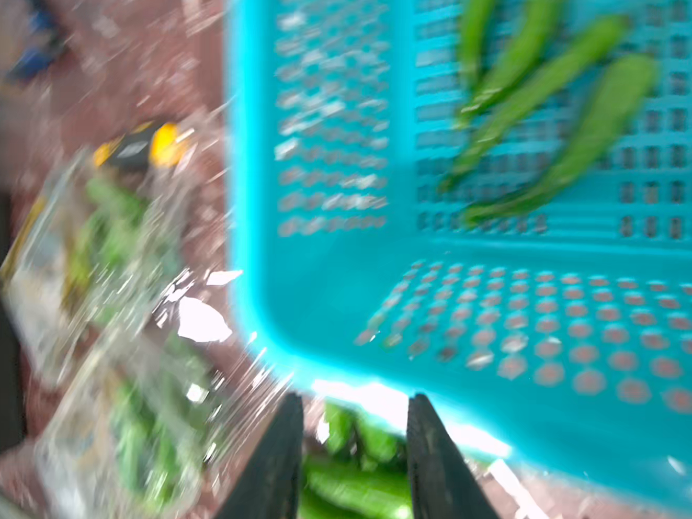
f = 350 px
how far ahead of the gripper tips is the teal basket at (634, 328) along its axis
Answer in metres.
0.035 m
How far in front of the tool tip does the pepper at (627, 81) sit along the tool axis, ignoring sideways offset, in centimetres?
9.5 cm
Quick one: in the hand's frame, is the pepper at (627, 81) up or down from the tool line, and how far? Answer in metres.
0.067 m up
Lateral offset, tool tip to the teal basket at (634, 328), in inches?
4.0 in to the right
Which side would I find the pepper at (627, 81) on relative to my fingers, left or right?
right
